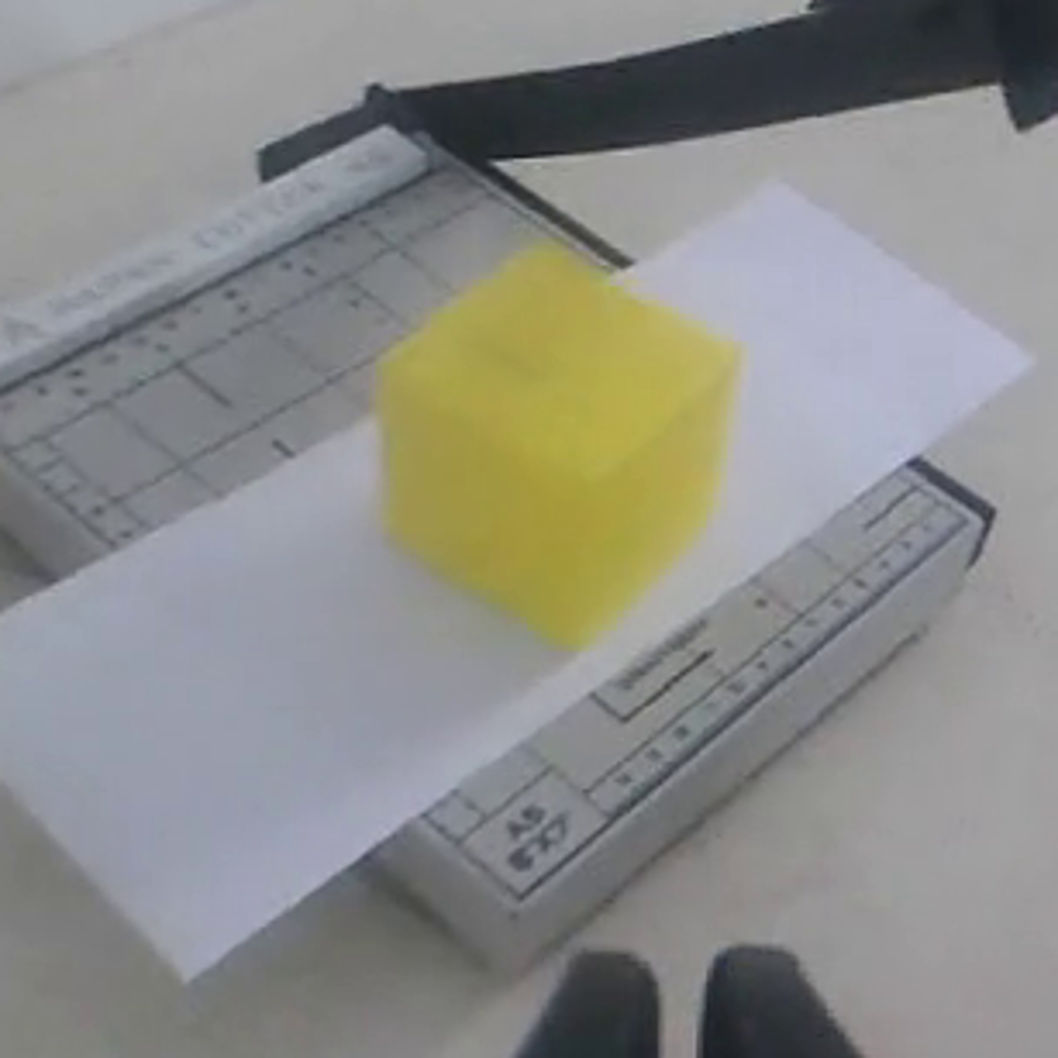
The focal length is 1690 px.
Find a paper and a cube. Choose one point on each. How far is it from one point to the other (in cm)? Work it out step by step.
Paper: pixel (160, 746), depth ≈ 38.6 cm
Cube: pixel (560, 435), depth ≈ 37.6 cm
Difference across the image ≈ 11.5 cm
Depth difference = 38.6 - 37.6 = 1.0 cm
Total distance = √(difference across the image² + depth difference²) = √(11.5² + 1.0²) = 11.5 cm
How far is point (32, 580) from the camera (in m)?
0.456
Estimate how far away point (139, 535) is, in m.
0.424
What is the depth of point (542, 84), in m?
0.492
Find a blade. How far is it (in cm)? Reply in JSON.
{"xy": [983, 18], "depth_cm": 38.7}
